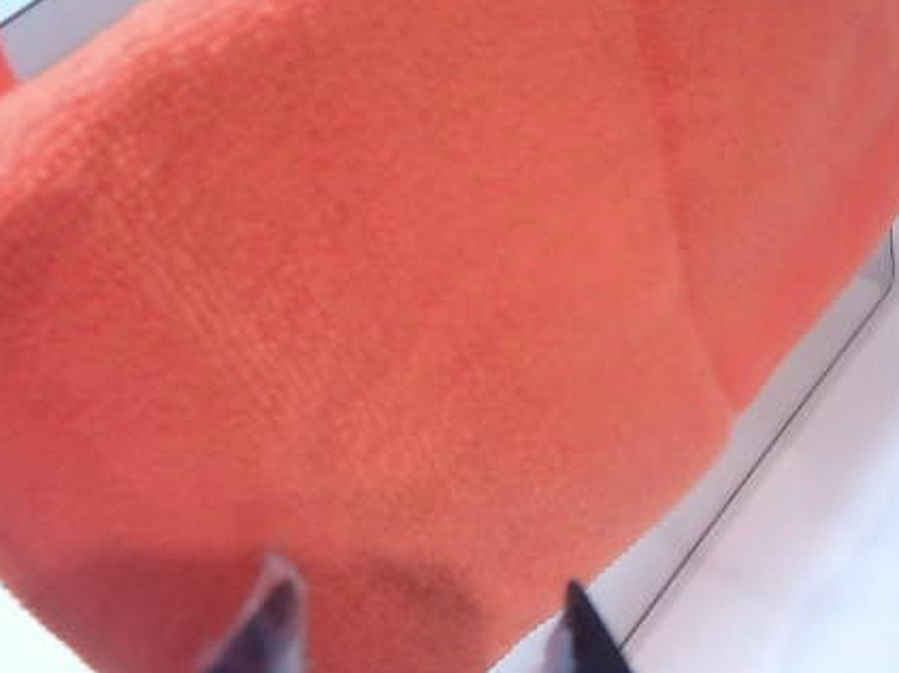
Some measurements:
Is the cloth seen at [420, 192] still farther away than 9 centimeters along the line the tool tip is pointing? nope
